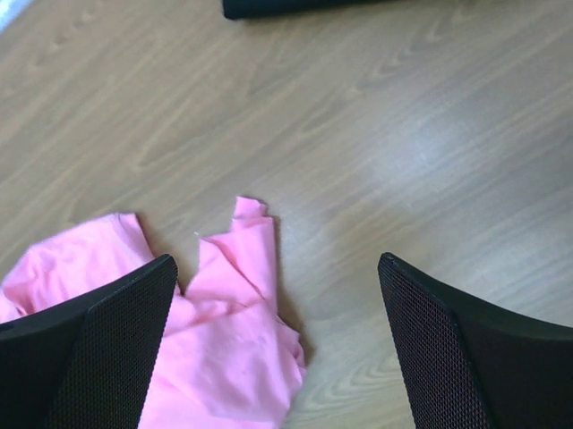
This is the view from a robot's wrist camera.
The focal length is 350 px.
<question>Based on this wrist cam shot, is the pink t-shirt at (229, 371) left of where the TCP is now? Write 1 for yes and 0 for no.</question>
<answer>1</answer>
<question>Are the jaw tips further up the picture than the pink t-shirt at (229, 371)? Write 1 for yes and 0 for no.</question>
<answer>1</answer>
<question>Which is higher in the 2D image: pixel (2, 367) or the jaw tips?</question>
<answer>the jaw tips</answer>
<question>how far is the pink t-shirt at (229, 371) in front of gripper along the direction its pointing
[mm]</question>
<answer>8 millimeters</answer>
